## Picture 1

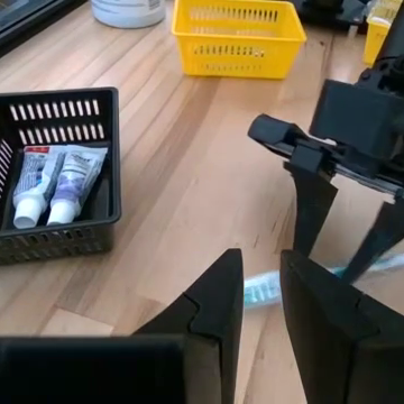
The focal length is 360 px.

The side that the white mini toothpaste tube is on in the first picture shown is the left.
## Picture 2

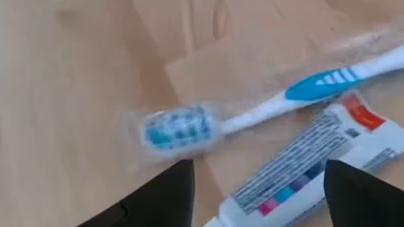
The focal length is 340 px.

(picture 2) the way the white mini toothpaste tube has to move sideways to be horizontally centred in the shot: left.
